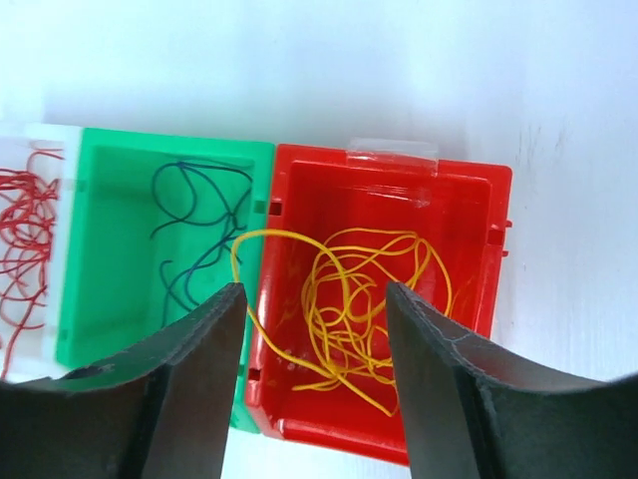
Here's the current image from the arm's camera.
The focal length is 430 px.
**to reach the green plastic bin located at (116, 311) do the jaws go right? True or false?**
false

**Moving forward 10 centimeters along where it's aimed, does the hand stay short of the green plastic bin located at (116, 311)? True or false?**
false

